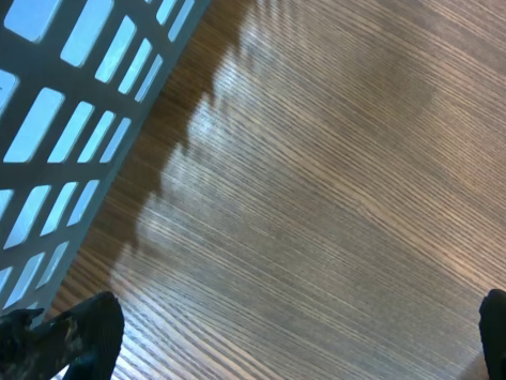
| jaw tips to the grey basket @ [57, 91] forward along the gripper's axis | 0.066 metres |
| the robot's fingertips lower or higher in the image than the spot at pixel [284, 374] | higher |
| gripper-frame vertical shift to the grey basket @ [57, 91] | up: 0.047 metres |
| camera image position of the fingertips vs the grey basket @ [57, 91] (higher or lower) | lower |
